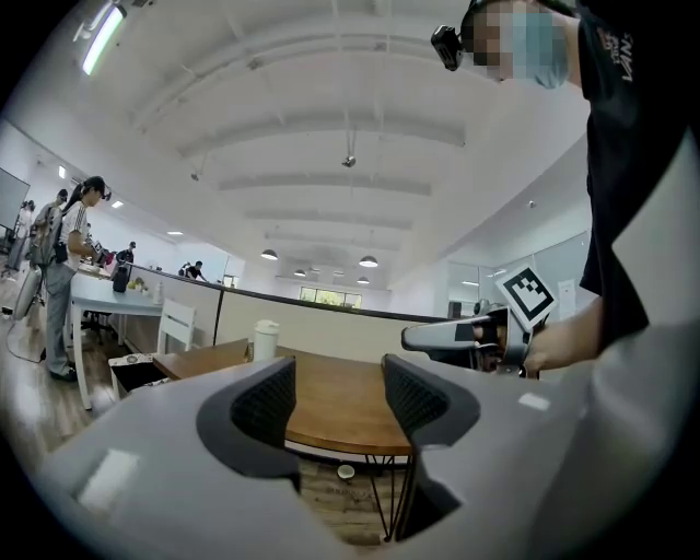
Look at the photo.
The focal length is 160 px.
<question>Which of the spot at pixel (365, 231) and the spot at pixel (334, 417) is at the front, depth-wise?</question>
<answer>spot at pixel (334, 417)</answer>
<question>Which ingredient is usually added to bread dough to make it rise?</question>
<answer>Yeast</answer>
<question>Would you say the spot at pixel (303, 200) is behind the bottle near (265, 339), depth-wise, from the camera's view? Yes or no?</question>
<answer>Yes.</answer>
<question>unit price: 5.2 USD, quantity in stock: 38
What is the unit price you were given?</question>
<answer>The unit price is 5.2 USD.</answer>
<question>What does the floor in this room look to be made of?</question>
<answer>The floor appears to be made of wood or wood-look planks.</answer>
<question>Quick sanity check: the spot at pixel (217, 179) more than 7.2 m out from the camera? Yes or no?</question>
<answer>No.</answer>
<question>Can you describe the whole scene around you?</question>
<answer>I'm in a large, bright indoor space with a white ceiling, hanging lamps and low partitions. A brown table with a pale container on it is in front of me, and a person in a dark shirt and face mask stands close on the right. On the left, several people are standing near white tables.</answer>
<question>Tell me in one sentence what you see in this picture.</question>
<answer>I see a brown table between my dark gripper jaws, with a masked person at the right holding a device and other people working in a large white room.</answer>
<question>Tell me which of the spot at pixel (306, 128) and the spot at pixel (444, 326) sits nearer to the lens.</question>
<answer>spot at pixel (444, 326)</answer>
